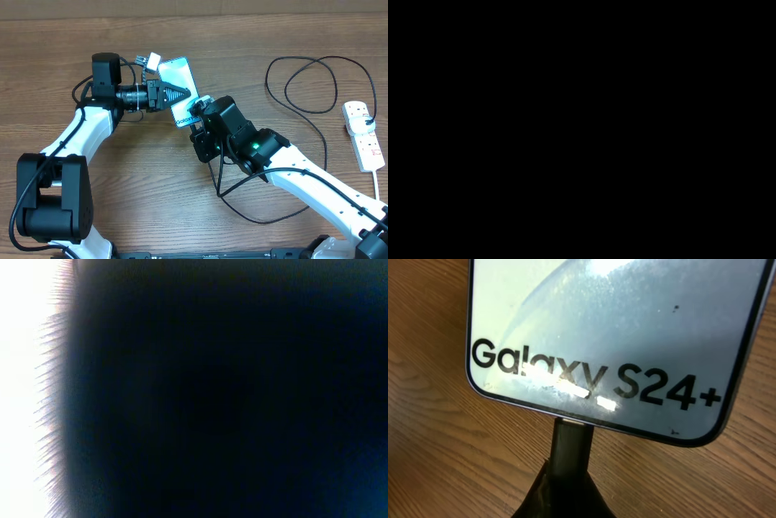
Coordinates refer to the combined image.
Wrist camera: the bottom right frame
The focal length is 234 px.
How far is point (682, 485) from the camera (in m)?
0.200
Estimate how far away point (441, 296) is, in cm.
33.3
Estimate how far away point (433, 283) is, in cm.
34.4
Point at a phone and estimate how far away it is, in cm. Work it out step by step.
Pixel: (616, 323)
Edges: (466, 353), (749, 353)
Apparent size = 749 − 466 = 283 px
Real size ≈ 7.5 cm
Distance from the camera = focal length × real size ÷ apparent size = 234 × 7.5 ÷ 283 = 6.2 cm
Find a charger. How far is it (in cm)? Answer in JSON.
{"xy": [573, 441], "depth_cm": 7.1}
